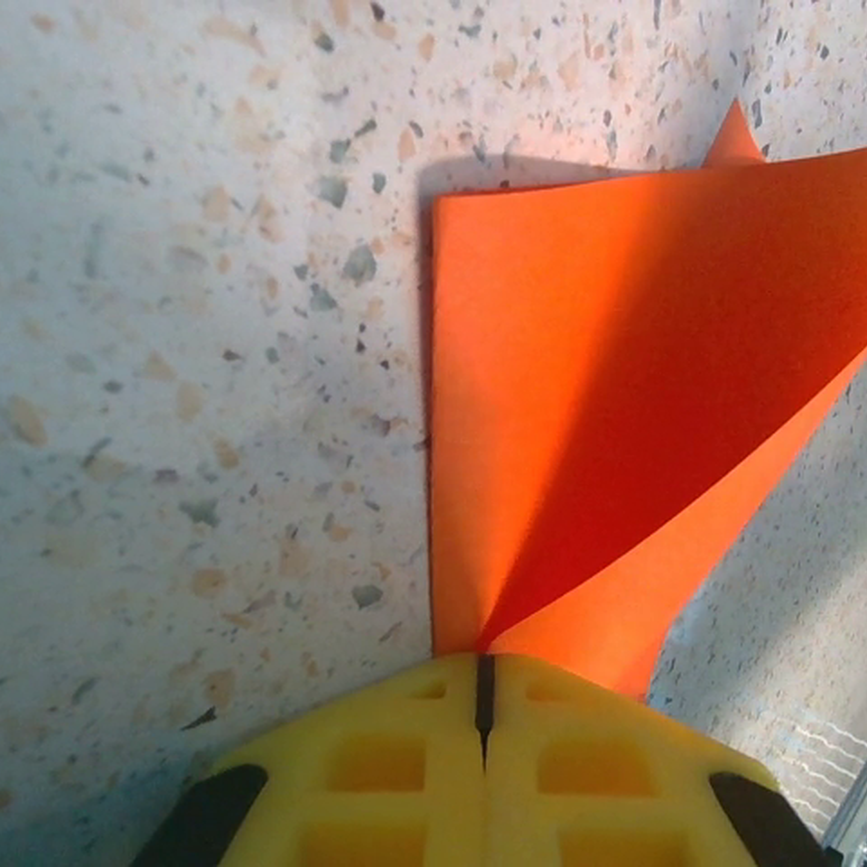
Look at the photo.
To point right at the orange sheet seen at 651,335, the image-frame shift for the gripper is up.
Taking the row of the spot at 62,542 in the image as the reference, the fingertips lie below it.
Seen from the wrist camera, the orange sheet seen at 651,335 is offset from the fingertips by 21 millimetres right.
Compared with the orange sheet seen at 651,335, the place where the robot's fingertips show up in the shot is lower.
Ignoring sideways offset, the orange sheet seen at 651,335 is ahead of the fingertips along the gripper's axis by 22 millimetres.
